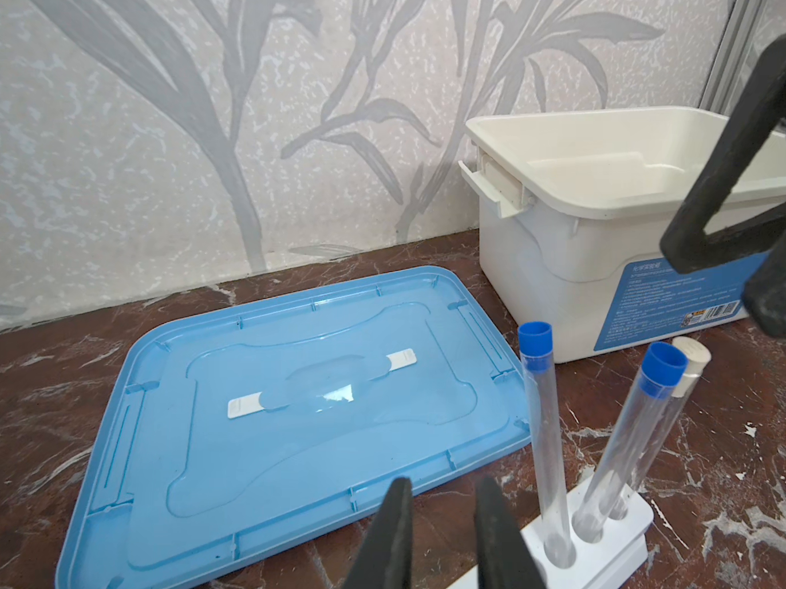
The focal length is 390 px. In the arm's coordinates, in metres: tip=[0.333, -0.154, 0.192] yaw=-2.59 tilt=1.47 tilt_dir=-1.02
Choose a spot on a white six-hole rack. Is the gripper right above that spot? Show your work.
White six-hole rack: pixel (600, 556)
Where the gripper would land: below the picture
Gap right in the picture ≈ 0.090 m
Gap up in the picture ≈ 0.048 m
Picture right, in the arm's axes = (cos(yaw), sin(yaw)) = (cos(-2.59), sin(-2.59)) = (-0.852, -0.524)
Picture up, in the arm's axes = (-sin(yaw), cos(yaw)) = (0.524, -0.852)
Move = gap right × picture right + gap up × picture up = 0.090 × (-0.852, -0.524) + 0.048 × (0.524, -0.852) = (-0.052, -0.088) m
Target = tip + move = (0.333, -0.154) + (-0.052, -0.088) = (0.281, -0.242) m
Distance to move = √((-0.052)² + (-0.088)²) = 0.102 m
Lined up (within 0.02 m)? 0.102 ≥ 0.02, so no
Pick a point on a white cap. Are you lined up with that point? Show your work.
White cap: pixel (691, 355)
Where the gripper would land: below the picture
Gap right in the picture ≈ 0.108 m
Gap up in the picture ≈ 0.069 m
Picture right, in the arm's axes = (cos(yaw), sin(yaw)) = (cos(-2.59), sin(-2.59)) = (-0.852, -0.524)
Picture up, in the arm's axes = (-sin(yaw), cos(yaw)) = (0.524, -0.852)
Move = gap right × picture right + gap up × picture up = 0.108 × (-0.852, -0.524) + 0.069 × (0.524, -0.852) = (-0.056, -0.115) m
Target = tip + move = (0.333, -0.154) + (-0.056, -0.115) = (0.277, -0.269) m
Distance to move = √((-0.056)² + (-0.115)²) = 0.128 m
Lined up (within 0.02 m)? 0.128 ≥ 0.02, so no
